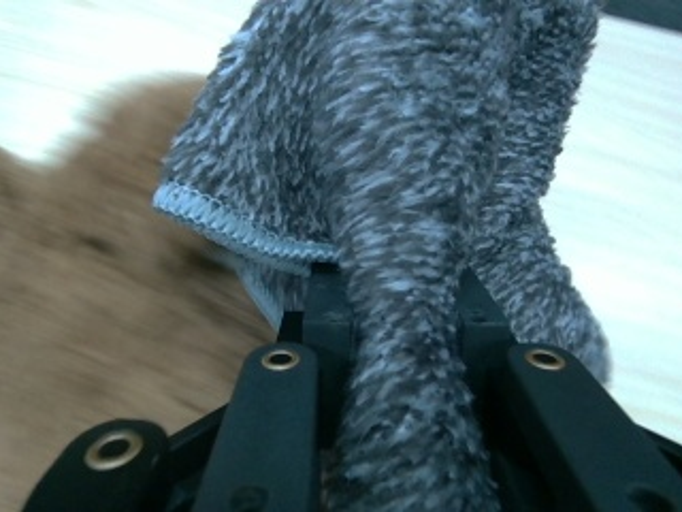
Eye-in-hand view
- Which has the larger depth value, the small fuzzy garment at (393, 193) or pixel (192, 33)?
= pixel (192, 33)
- What is the distance between the camera and pixel (636, 222)? [inches] Digits only.
= 10.3
- Say which is more distant from the camera: pixel (480, 370) or pixel (84, 65).
= pixel (84, 65)
- Work out how far the small fuzzy garment at (393, 193) is from pixel (425, 35). [inches] Digits only.
= 1.2
- Camera-to-pixel (403, 429) range? [inches] Digits only.
= 2.7
